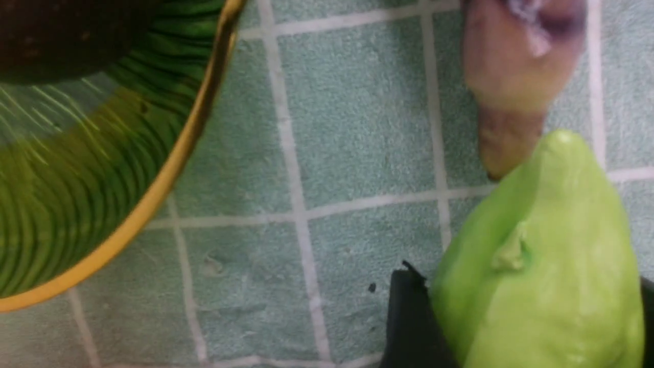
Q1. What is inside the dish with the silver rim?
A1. The rim is gold; something dark is inside.

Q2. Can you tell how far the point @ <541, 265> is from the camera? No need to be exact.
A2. Somewhere near 0.08 m.

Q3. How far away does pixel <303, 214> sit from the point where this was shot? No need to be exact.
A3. Roughly 0.14 m.

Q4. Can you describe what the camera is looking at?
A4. The camera looks down on a pale blue-green cloth with a grid of white lines. A ridged green dish with a gold rim is on the left, with something dark in it. On the right are a bright green, pear-like object between dark gripper fingers and a purplish object with a tapered end.

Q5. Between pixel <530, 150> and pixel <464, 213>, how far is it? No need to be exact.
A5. Approximately 0.03 m.

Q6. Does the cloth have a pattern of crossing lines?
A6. Yes, pale lines cross it to form a grid.

